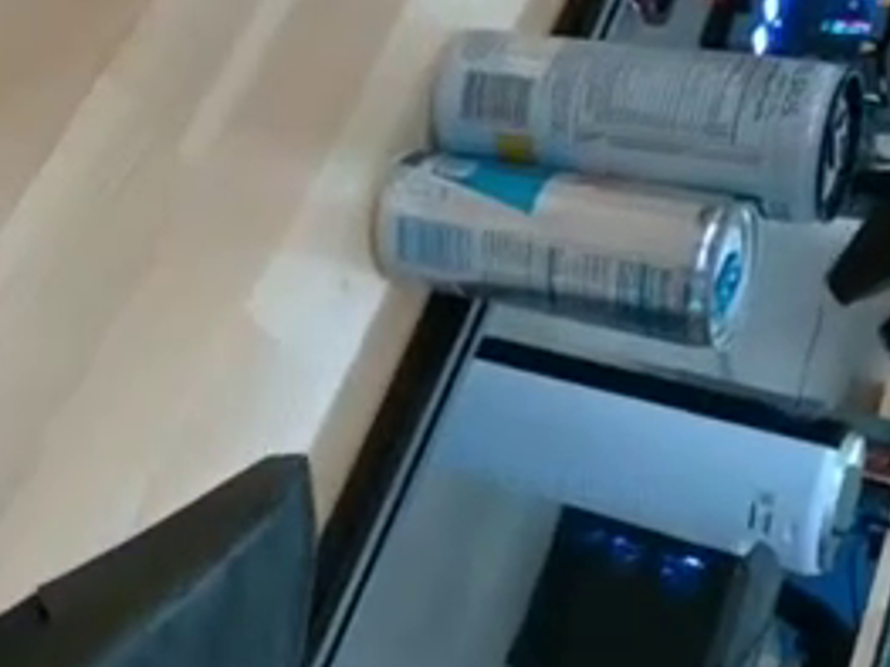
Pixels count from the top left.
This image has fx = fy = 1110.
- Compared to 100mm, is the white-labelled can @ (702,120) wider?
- No.
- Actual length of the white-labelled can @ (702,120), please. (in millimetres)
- Approx. 160mm.
